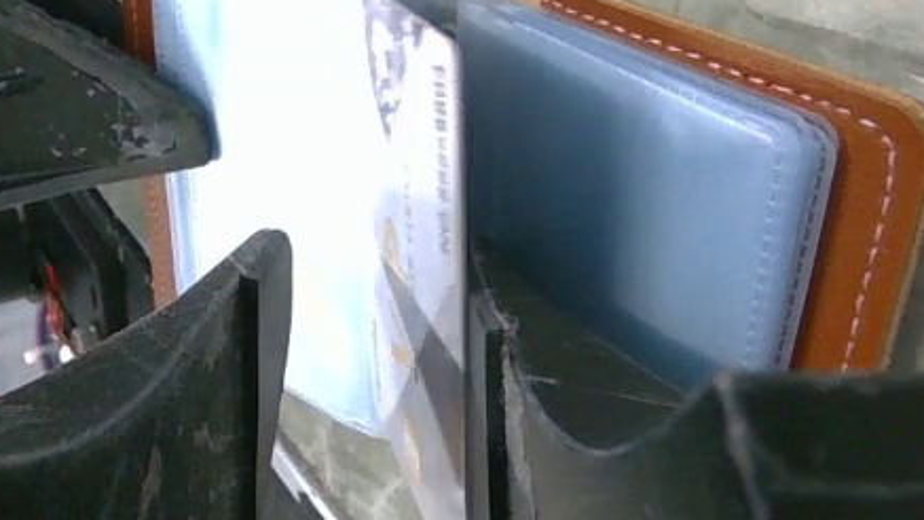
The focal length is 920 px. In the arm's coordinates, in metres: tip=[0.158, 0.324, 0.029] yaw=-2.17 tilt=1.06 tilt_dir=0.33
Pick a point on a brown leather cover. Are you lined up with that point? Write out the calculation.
Brown leather cover: at (886, 178)
Going straight down, the gripper lands at: (380, 256)
Gap right in the image ≈ 0.071 m
Gap up in the image ≈ 0.032 m
Image right, in the arm's axes = (cos(yaw), sin(yaw)) = (cos(-2.17), sin(-2.17)) = (-0.564, -0.826)
Image up, in the arm's axes = (-sin(yaw), cos(yaw)) = (0.826, -0.564)
Move = gap right × image right + gap up × image up = 0.071 × (-0.564, -0.826) + 0.032 × (0.826, -0.564) = (-0.014, -0.077) m
Target = tip + move = (0.158, 0.324) + (-0.014, -0.077) = (0.144, 0.247) m
Distance to move = √((-0.014)² + (-0.077)²) = 0.078 m
Lined up (within 0.02 m)? 0.078 ≥ 0.02, so no
